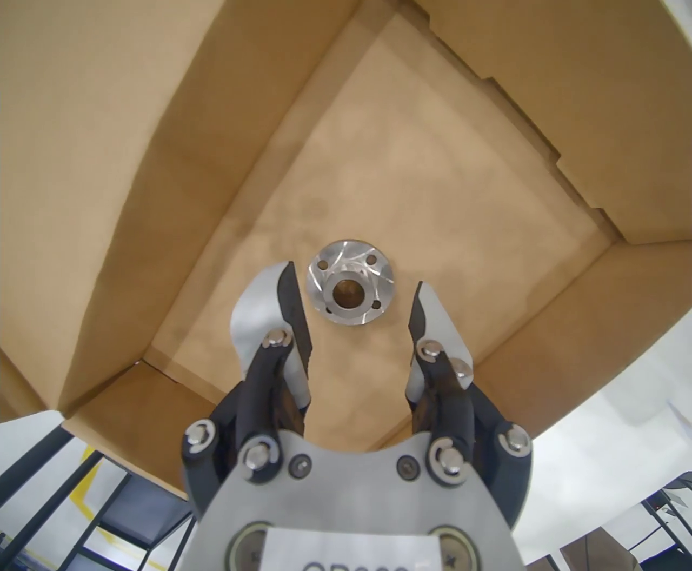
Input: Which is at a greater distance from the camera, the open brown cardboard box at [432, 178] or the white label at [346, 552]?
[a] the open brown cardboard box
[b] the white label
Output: [a]
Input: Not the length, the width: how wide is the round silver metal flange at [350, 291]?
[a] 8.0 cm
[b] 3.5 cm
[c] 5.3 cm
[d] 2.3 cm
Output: [c]
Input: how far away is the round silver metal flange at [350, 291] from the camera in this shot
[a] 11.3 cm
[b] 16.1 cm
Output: [b]
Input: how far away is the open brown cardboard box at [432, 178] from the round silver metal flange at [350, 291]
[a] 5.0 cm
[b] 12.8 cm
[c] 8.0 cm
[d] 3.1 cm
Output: [c]
